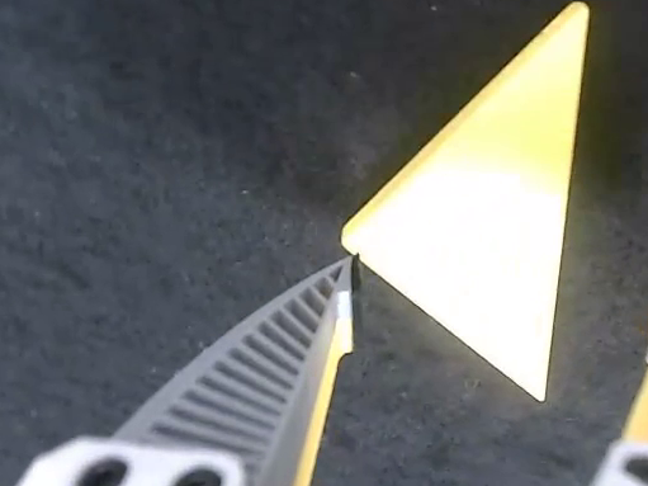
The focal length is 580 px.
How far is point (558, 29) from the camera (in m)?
0.111
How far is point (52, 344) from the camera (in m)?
0.142
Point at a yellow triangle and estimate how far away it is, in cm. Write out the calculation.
Position in the image: (509, 175)
Edge pixels: (389, 182), (565, 202)
Apparent size = √((565 - 389)² + (202 - 182)²) = 177 px
True size ≈ 3.9 cm
Depth = focal length × true size / apparent size = 580 × 3.9 / 177 = 12.8 cm
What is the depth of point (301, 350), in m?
0.100
